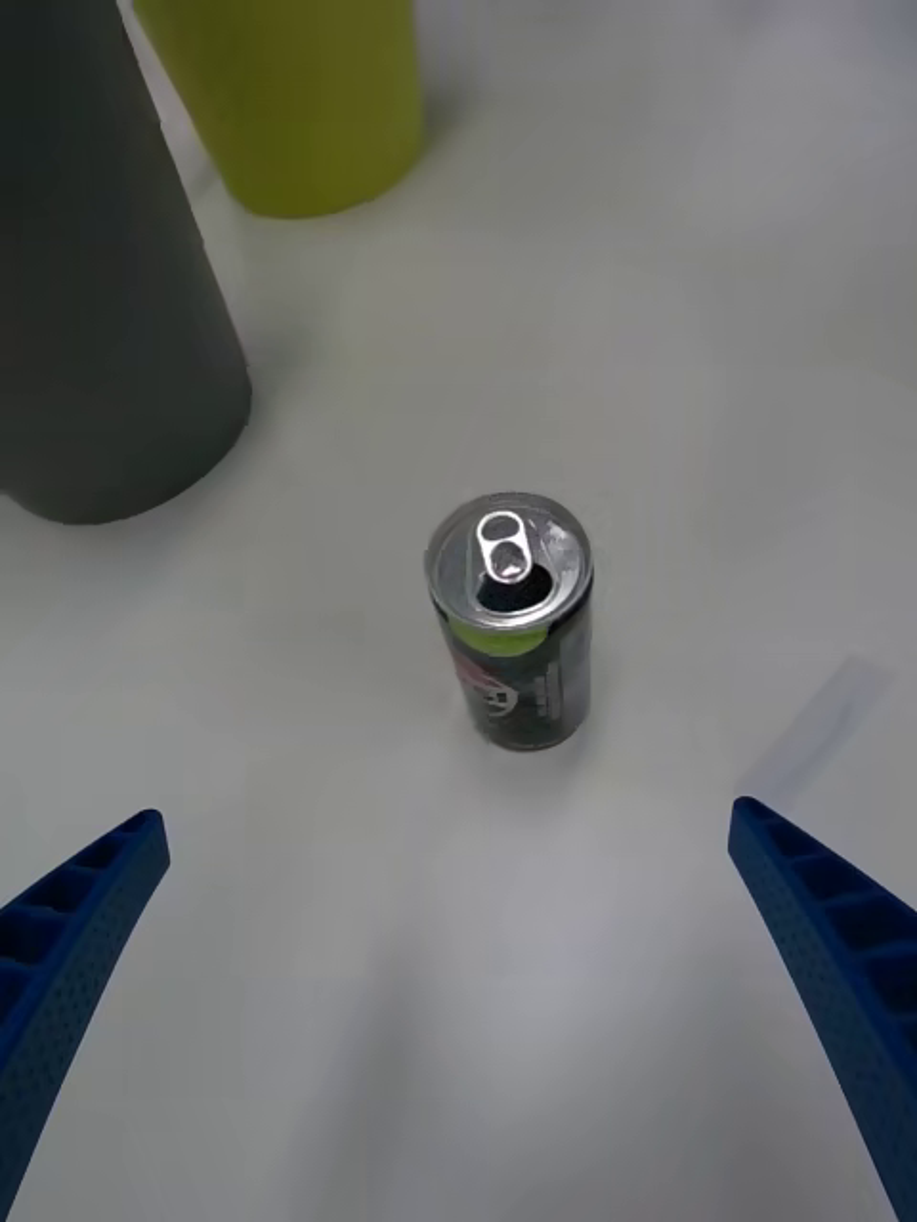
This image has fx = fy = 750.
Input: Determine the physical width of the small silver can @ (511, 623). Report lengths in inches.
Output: about 1.9 inches
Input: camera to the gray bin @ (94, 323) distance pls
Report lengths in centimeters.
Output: about 32.1 centimeters
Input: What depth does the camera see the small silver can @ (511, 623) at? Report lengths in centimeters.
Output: about 22.2 centimeters
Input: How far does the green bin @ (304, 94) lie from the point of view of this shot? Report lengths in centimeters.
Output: about 46.0 centimeters
